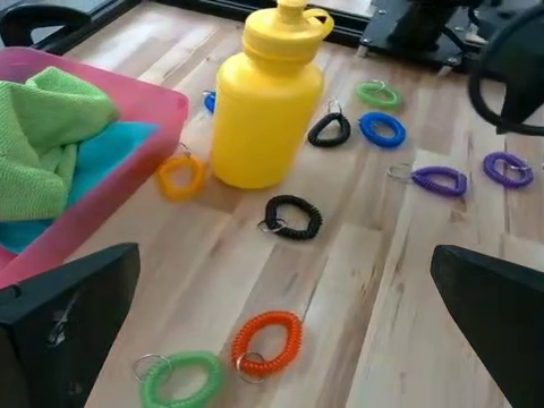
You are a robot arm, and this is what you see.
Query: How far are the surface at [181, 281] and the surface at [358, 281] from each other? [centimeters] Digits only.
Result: 15.0
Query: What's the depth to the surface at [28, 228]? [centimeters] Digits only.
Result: 28.6
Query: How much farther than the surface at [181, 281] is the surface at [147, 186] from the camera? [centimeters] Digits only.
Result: 5.2
